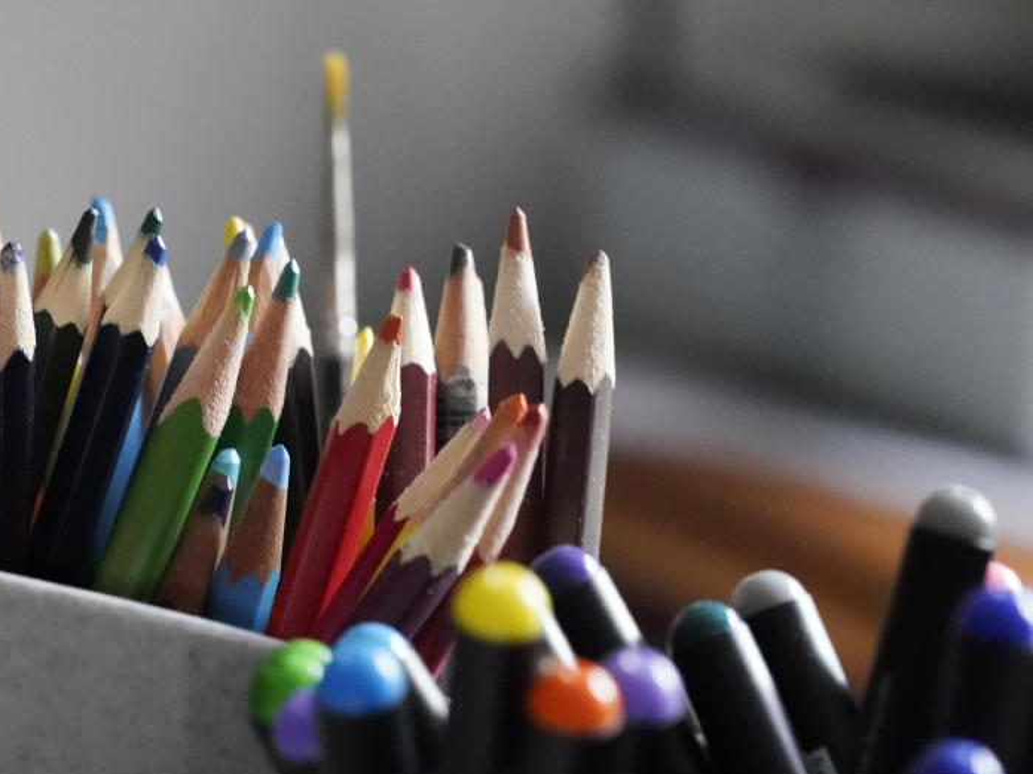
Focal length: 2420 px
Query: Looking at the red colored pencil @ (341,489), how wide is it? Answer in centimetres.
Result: about 0.8 cm
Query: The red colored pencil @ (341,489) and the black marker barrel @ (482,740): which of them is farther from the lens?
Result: the red colored pencil
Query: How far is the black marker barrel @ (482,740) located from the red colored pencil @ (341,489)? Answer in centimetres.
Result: about 7.0 cm
